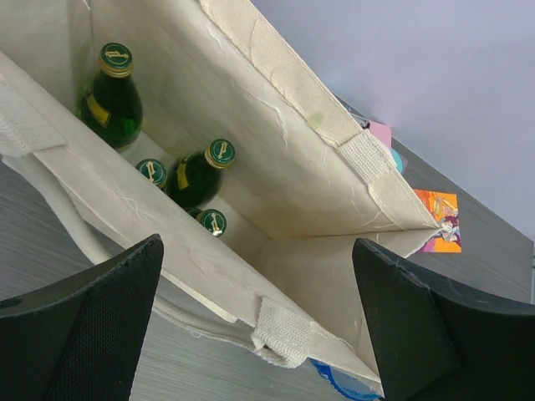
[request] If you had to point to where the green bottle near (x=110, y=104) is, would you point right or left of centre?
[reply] Left
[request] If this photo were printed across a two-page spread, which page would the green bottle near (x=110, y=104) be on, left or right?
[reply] Left
